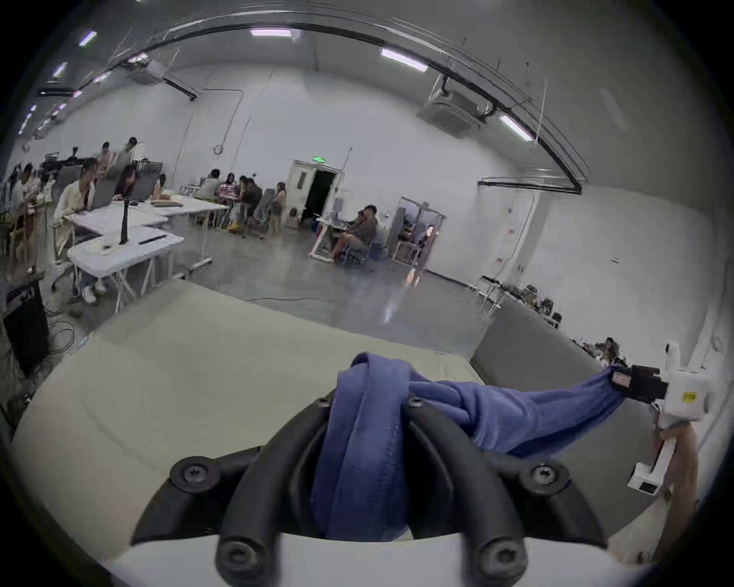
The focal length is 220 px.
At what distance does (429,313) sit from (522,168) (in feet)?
24.167

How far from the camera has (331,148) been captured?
217.23 inches

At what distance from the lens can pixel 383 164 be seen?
19.361ft

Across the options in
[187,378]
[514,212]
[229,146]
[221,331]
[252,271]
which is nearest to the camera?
[187,378]

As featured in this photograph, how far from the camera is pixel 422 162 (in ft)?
19.642

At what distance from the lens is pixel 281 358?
2.719ft

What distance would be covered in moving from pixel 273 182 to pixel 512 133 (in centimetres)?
743.8

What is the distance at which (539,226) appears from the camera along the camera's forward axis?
585.9cm

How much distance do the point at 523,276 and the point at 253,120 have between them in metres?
10.458

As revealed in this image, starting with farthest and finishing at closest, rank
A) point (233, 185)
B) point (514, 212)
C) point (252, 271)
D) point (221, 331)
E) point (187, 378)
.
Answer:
point (514, 212) → point (233, 185) → point (252, 271) → point (221, 331) → point (187, 378)

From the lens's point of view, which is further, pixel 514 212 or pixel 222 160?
pixel 514 212

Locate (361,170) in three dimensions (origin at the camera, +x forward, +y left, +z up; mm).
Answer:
(5906, 181, 3747)

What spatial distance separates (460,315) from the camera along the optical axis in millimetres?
4239

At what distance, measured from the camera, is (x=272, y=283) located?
251.4 cm

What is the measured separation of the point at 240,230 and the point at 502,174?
27.930ft

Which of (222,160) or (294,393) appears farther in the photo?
(222,160)

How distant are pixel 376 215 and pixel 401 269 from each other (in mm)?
1883

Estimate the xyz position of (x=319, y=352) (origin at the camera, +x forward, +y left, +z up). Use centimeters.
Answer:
(95.7, 21.8, -26.9)

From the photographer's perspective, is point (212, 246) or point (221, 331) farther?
point (212, 246)

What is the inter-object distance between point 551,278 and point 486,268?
2.621m

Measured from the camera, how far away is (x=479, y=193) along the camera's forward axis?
650.4cm

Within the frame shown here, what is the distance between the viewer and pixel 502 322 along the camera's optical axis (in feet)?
3.902

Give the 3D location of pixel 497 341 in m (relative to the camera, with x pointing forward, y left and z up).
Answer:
(1.178, -0.809, -0.294)
